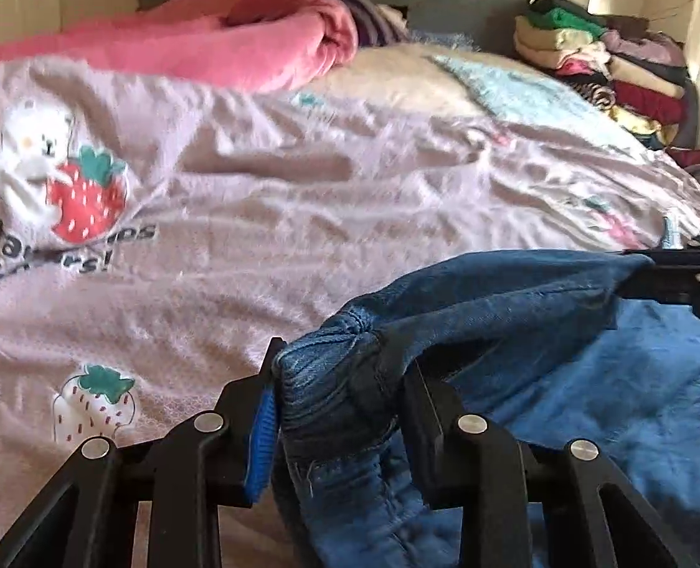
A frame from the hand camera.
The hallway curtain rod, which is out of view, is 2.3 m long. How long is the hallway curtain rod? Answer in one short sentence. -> The hallway curtain rod is 2.3 m long.
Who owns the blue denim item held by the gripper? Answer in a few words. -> Can't tell from the photo.
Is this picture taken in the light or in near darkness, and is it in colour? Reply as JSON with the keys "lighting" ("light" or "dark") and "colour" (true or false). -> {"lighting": "light", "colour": true}
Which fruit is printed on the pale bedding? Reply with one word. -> Strawberry
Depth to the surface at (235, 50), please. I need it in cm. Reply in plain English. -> The range from the camera to the surface at (235, 50) is 51.4 cm.
